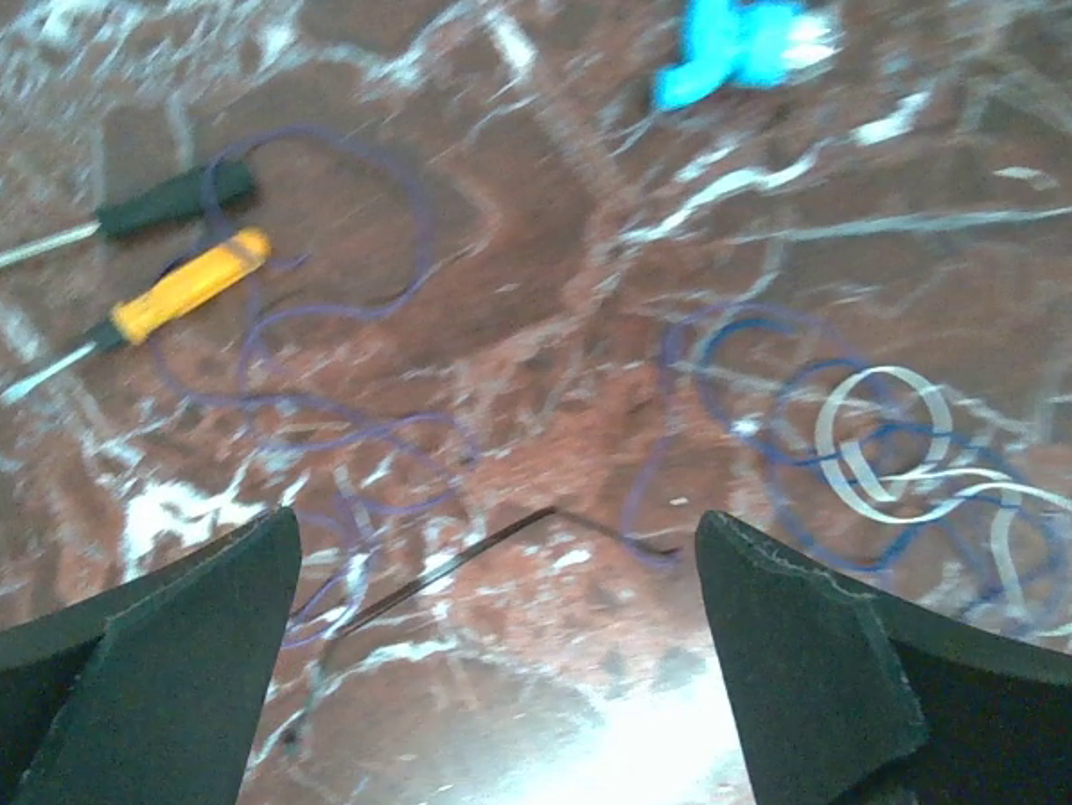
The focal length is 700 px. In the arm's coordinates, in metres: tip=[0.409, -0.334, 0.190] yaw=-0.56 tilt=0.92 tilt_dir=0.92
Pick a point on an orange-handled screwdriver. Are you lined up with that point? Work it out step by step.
Orange-handled screwdriver: pixel (193, 288)
Where the gripper would land if lowered straight down: (439, 486)
Gap right in the image ≈ -0.113 m
Gap up in the image ≈ 0.091 m
Image right, in the arm's axes = (cos(yaw), sin(yaw)) = (cos(-0.56), sin(-0.56)) = (0.847, -0.531)
Image up, in the arm's axes = (-sin(yaw), cos(yaw)) = (0.531, 0.847)
Move = gap right × image right + gap up × image up = -0.113 × (0.847, -0.531) + 0.091 × (0.531, 0.847) = (-0.047, 0.137) m
Goal = tip + move = (0.409, -0.334) + (-0.047, 0.137) = (0.362, -0.197) m
Length of the move = √((-0.047)² + 0.137²) = 0.145 m
Lined up (within 0.02 m)? 0.145 ≥ 0.02, so no
